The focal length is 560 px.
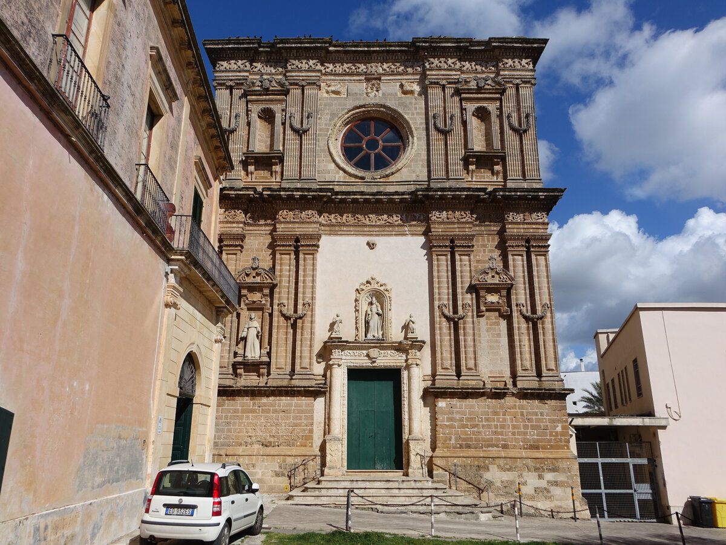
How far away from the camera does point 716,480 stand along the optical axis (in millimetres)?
16938

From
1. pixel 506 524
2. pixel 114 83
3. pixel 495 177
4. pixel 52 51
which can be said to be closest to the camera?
pixel 52 51

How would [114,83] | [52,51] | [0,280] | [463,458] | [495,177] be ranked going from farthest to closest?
[495,177], [463,458], [114,83], [52,51], [0,280]

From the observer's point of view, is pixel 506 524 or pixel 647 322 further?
pixel 647 322

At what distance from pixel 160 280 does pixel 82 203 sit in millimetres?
3192

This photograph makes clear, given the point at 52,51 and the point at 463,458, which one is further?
the point at 463,458

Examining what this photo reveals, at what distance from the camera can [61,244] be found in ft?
24.4

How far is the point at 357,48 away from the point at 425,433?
568 inches

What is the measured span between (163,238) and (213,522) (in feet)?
17.4

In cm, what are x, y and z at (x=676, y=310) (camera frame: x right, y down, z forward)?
(1041, 126, 1870)

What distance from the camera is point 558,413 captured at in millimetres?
17625

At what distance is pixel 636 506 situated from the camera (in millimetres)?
17109

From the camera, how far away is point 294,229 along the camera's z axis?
19.7 m

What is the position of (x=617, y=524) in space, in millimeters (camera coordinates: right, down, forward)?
(7245, 7176, 16016)

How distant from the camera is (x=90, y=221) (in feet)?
26.8

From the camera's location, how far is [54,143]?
7.23 metres

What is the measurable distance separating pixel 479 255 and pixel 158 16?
12481 millimetres

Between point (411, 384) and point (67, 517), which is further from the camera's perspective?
point (411, 384)

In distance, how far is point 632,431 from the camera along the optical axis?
1950 cm

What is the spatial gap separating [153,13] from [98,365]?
686 cm

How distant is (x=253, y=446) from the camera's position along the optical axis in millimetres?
17422

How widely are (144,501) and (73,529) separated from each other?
2.43 m

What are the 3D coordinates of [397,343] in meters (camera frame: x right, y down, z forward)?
(1.11, 2.30, 18.20)
